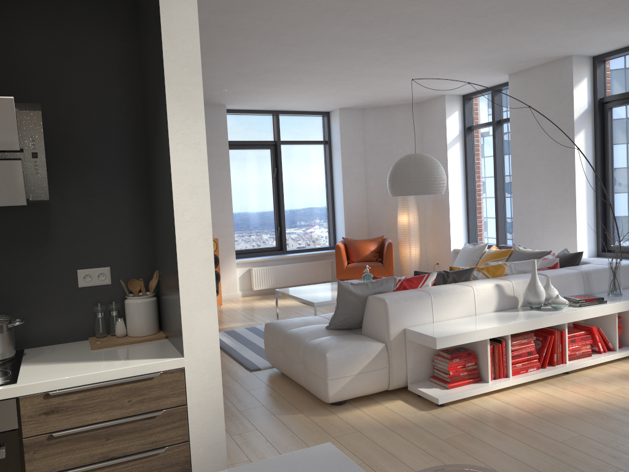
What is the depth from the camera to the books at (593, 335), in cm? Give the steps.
Edge pixels: (575, 322), (602, 353)
Actual size parallel to the image plane ≈ 34.2 cm
Size in pixels = √((602 − 575)² + (353 − 322)²) = 41 px
Focal length ≈ 540 px
Distance from the camera = focal length × actual size / size in pixels = 540 × 34.2 / 41 = 450.4 cm
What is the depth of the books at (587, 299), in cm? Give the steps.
Edge pixels: (565, 298), (604, 299)
Actual size parallel to the image plane ≈ 32.2 cm
Size in pixels = √((604 − 565)² + (299 − 298)²) = 39 px
Distance from the camera = focal length × actual size / size in pixels = 540 × 32.2 / 39 = 445.8 cm
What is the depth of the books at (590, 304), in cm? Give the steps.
Edge pixels: (568, 304), (606, 303)
Actual size parallel to the image plane ≈ 31.1 cm
Size in pixels = √((606 − 568)² + (304 − 303)²) = 38 px
Distance from the camera = focal length × actual size / size in pixels = 540 × 31.1 / 38 = 441.9 cm
